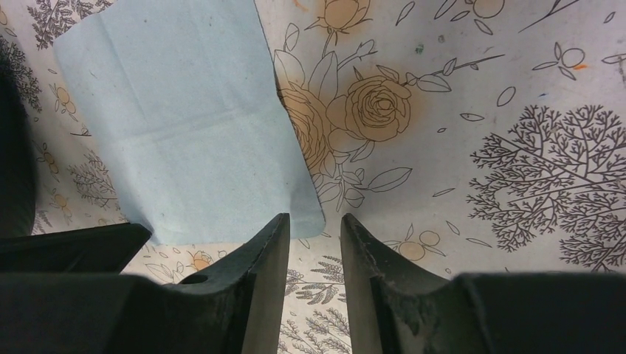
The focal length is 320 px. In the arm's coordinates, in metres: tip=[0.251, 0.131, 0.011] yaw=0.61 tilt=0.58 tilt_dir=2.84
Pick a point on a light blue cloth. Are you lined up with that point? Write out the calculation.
Light blue cloth: at (166, 64)
Going straight down, the gripper lands at: (320, 211)
Gap right in the picture ≈ -0.080 m
Gap up in the picture ≈ 0.067 m
Picture right, in the arm's axes = (cos(yaw), sin(yaw)) = (cos(0.61), sin(0.61)) = (0.820, 0.573)
Picture up, in the arm's axes = (-sin(yaw), cos(yaw)) = (-0.573, 0.820)
Move = gap right × picture right + gap up × picture up = -0.080 × (0.820, 0.573) + 0.067 × (-0.573, 0.820) = (-0.104, 0.009) m
Goal = tip + move = (0.251, 0.131) + (-0.104, 0.009) = (0.147, 0.140) m
Distance to move = √((-0.104)² + 0.009²) = 0.104 m
Lined up (within 0.02 m)? 0.104 ≥ 0.02, so no
